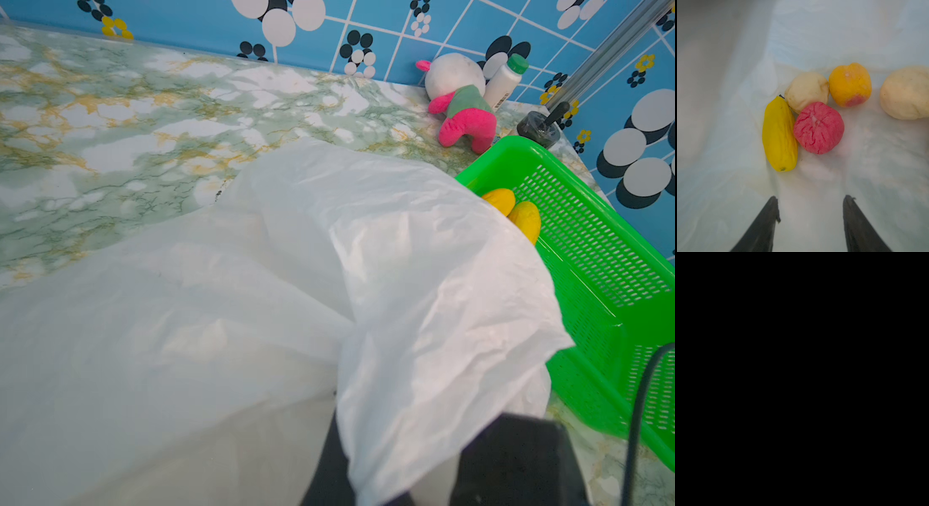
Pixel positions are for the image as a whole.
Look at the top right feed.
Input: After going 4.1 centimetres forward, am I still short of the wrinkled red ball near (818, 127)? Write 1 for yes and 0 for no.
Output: 1
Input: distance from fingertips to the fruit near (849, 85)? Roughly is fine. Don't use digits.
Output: Sixteen centimetres
